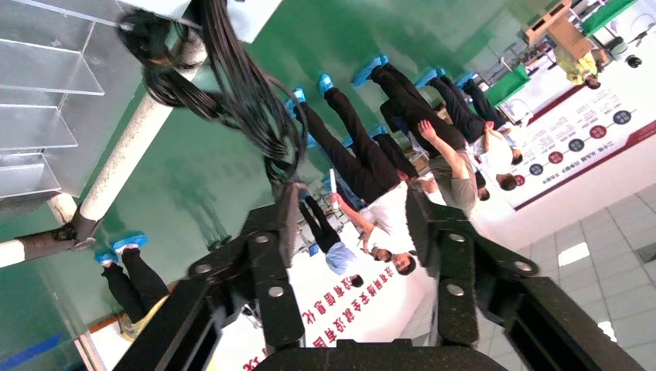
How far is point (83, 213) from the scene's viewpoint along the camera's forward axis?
0.409m

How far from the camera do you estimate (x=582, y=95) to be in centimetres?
533.8

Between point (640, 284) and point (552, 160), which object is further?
point (552, 160)

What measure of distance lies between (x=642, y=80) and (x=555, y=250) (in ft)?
9.133

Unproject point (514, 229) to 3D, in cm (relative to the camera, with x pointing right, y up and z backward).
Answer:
(338.5, -74.9, -615.3)

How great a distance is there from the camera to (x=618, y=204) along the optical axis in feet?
17.089

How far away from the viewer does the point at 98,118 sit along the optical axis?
33.9 cm

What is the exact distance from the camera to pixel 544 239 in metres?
5.774

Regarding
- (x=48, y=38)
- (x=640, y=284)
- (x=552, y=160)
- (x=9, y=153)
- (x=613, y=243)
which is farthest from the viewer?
(x=552, y=160)

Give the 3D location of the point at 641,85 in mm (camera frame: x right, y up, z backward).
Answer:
(4587, 1530, -4928)

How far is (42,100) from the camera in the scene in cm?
31.6

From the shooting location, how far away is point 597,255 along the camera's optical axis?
4.460 metres

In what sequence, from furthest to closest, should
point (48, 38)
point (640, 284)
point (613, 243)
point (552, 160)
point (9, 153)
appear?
1. point (552, 160)
2. point (613, 243)
3. point (640, 284)
4. point (9, 153)
5. point (48, 38)

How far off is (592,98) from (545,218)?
2.070 m

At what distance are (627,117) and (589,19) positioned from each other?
1816mm

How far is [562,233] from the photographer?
18.342ft

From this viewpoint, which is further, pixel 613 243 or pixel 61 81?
pixel 613 243

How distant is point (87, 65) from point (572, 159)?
6.773 m

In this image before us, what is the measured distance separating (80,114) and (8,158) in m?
0.086

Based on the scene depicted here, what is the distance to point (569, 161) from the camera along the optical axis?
558.6cm

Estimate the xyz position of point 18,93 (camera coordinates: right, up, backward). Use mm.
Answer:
(-278, 85, -299)

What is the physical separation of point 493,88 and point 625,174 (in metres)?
2.600

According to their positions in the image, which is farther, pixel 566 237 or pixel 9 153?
pixel 566 237
